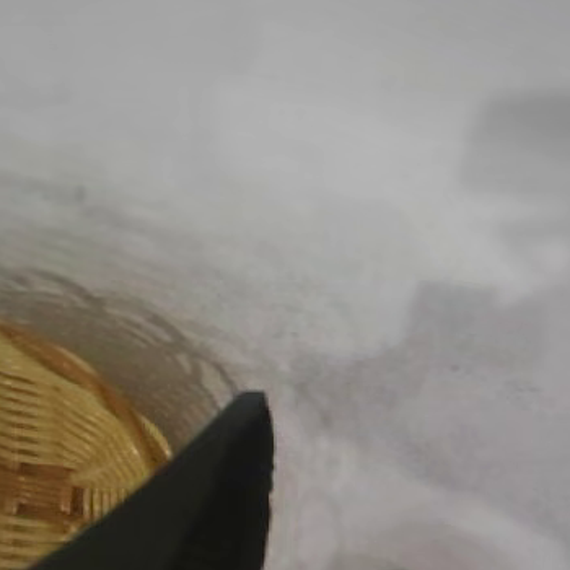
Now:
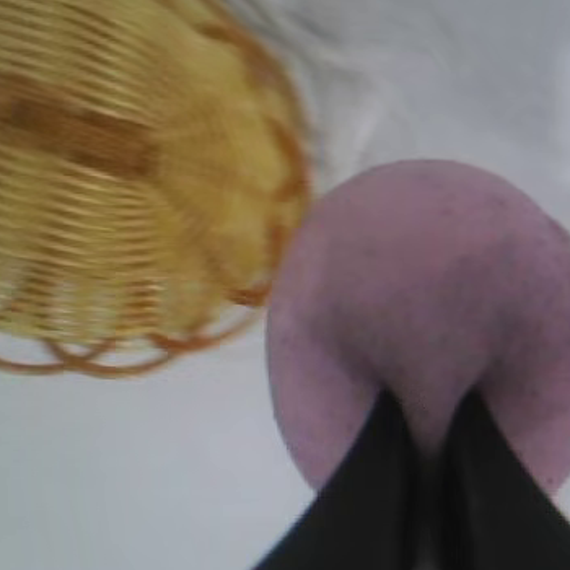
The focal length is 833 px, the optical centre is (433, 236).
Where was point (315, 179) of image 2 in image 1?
hidden
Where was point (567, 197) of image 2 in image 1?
[509, 461]
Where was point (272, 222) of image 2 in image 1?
hidden
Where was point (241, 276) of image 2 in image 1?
out of view
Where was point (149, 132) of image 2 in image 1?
[72, 474]
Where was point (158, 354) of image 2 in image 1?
out of view
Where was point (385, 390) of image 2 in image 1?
moved
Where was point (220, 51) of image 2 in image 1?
[86, 395]
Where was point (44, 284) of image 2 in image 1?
out of view
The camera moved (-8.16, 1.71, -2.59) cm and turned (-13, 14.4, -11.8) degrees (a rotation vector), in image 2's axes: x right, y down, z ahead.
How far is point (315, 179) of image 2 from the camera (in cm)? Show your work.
Same point in image 1: hidden, so can't triangulate
Depth ≈ 24.4 cm
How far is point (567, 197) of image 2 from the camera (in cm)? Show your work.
Same point in image 1: (509, 461)
Lens distortion: small
Without the rotation = (509, 461) rotated by (13, -14.4, 11.8) degrees = (272, 258)
Parallax in x = 272 - 567 = -295 px
Pixels from centre = 272 - 433 = -161 px
Depth = (focal length × move right - pixels from centre × move ahead) / parallax = (833 × (-8.16) - (-161) × (-2.59)) / (-295) = (-6797.28 - 416.99) / (-295) = -7214.27 / (-295) = 24.5 cm
